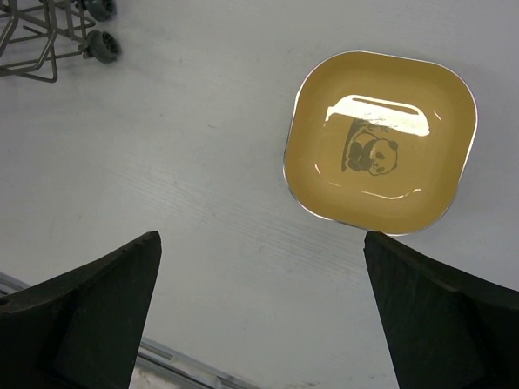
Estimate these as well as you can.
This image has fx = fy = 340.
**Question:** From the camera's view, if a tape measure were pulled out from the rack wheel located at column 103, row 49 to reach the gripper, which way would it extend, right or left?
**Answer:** Right.

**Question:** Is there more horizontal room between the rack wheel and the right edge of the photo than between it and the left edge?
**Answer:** Yes.

